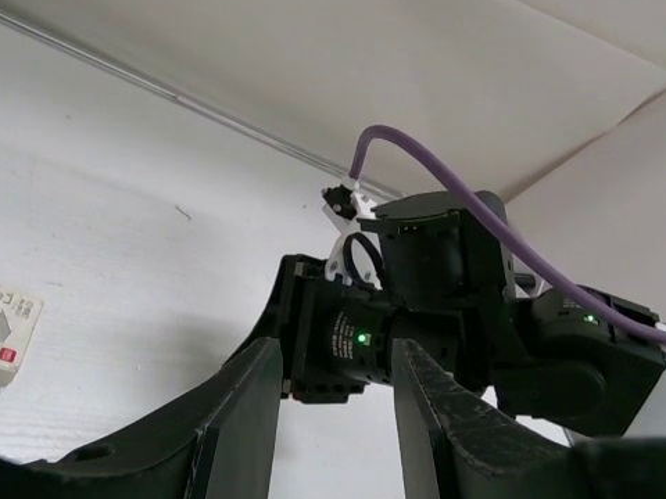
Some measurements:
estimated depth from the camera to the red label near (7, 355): 320 mm
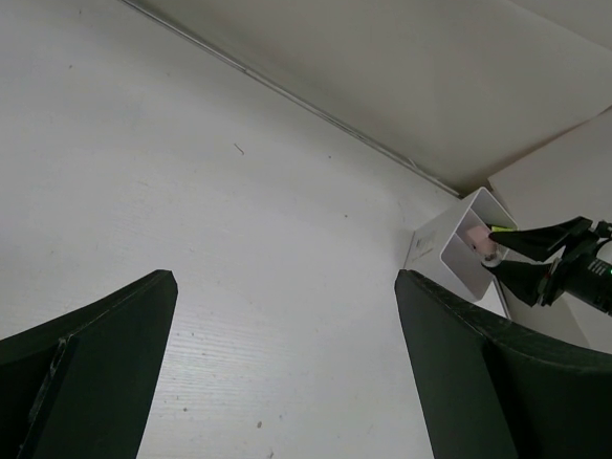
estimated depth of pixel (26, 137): 349 mm
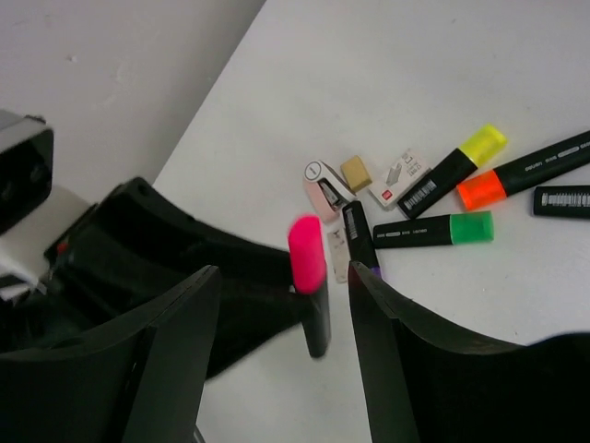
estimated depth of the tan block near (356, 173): 378 mm
